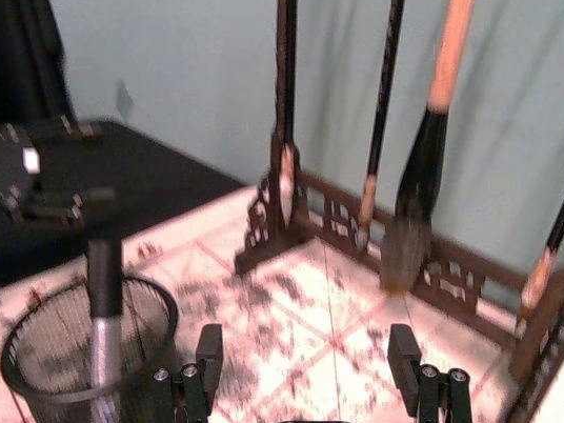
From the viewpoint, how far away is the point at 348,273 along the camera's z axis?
20.29 inches

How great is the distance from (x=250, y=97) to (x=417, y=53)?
27.4 cm

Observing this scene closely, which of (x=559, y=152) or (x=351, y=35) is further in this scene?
(x=351, y=35)

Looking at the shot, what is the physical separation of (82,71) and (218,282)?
2.327 ft

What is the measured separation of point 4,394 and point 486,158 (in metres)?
0.510

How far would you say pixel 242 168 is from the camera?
0.714 meters

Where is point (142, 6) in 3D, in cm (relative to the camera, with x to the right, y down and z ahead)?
(-23.6, -34.7, 69.5)

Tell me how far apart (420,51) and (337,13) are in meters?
0.114

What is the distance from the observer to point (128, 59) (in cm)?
79.6

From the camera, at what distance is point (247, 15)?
55.0cm

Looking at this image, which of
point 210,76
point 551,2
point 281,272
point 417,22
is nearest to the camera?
point 551,2

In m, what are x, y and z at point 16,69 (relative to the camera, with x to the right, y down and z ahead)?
(-0.534, -0.285, 0.829)

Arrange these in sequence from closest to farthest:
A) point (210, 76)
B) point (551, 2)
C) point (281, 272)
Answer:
point (551, 2)
point (281, 272)
point (210, 76)

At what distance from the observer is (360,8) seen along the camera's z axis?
45.0 centimetres

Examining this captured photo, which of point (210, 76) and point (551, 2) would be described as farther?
point (210, 76)

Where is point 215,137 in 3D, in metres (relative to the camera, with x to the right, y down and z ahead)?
(-0.117, -0.130, 0.726)

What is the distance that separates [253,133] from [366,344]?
14.57 inches

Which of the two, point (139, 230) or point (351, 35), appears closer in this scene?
point (351, 35)

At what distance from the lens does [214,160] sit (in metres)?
0.761

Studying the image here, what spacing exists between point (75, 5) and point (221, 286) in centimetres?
70.0

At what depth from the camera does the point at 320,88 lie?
533mm

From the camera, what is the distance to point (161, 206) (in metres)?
0.644

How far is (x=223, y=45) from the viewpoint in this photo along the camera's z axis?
0.608 meters
